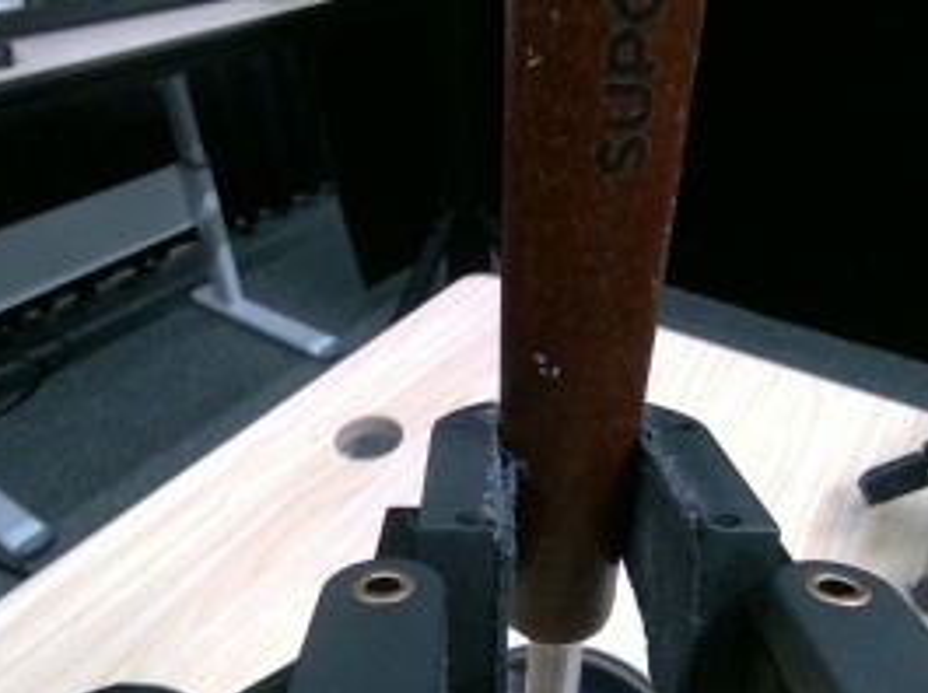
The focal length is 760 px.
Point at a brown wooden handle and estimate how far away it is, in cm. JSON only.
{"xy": [604, 57], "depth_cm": 6.9}
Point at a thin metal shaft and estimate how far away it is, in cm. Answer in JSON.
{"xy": [551, 680], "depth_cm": 13.1}
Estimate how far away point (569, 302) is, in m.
0.082
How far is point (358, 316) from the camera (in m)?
1.899
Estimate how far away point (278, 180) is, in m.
2.310
